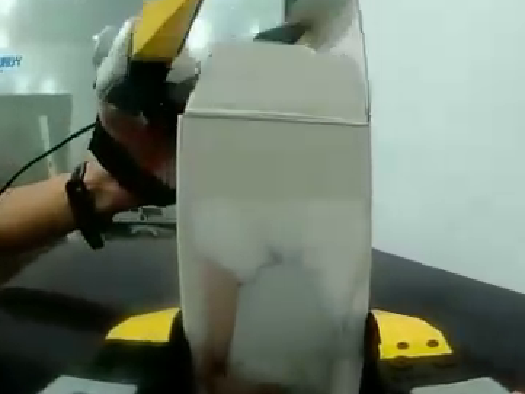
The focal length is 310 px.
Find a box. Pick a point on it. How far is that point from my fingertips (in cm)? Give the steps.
Where the fingertips would meet: pixel (305, 298), depth ≈ 12.8 cm
Box: pixel (274, 128), depth ≈ 9.1 cm
Forward = object depth - fingertip depth = 9.1 - 12.8 = -3.7 cm
Right of the fingertips ≈ -1.3 cm
Down from the fingertips ≈ -6.8 cm
Straight-line distance = √(forward² + right² + down²) = √((-3.7)² + (-1.3)² + (-6.8)²) = 7.8 cm
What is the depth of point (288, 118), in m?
0.091
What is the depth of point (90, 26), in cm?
80.7
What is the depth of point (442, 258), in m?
0.485
